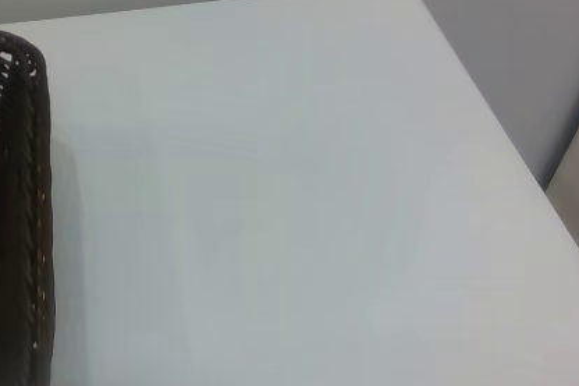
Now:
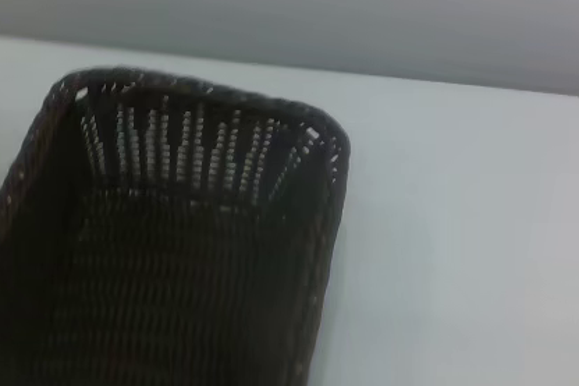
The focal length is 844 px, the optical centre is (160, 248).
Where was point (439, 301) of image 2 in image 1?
[168, 188]
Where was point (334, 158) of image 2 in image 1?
[33, 73]
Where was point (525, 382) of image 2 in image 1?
[259, 233]
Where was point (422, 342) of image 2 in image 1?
[162, 226]
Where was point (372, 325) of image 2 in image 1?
[114, 225]
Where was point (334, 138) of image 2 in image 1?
[28, 55]
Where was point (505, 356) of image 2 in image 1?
[237, 217]
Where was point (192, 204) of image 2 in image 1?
out of view
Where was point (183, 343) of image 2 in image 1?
out of view
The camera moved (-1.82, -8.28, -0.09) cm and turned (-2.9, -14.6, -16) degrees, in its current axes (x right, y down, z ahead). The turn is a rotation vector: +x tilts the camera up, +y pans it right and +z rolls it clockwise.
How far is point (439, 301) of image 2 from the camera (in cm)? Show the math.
Match in image 1: (168, 188)
Lens distortion: small
With the camera's turn undone = (168, 188) rotated by (2.9, 14.6, 16) degrees = (410, 178)
Disparity in y = 178 - 301 = -123 px
Pixels from centre = 178 - 248 = -70 px
Depth = (focal length * move down - pixels from centre * move ahead) / disparity = (844 * (-8.28) - (-70) * (-0.09)) / (-123) = (-6988.32 - 6.3) / (-123) = -6994.62 / (-123) = 56.9 cm
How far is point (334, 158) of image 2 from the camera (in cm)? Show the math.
Match in image 1: (33, 73)
Lens distortion: small
With the camera's turn undone = (33, 73) rotated by (2.9, 14.6, 16) degrees = (306, 29)
Disparity in y = 29 - 158 = -129 px
Pixels from centre = 29 - 248 = -219 px
Depth = (focal length * move down - pixels from centre * move ahead) / disparity = (844 * (-8.28) - (-219) * (-0.09)) / (-129) = (-6988.32 - 19.71) / (-129) = -7008.03 / (-129) = 54.3 cm
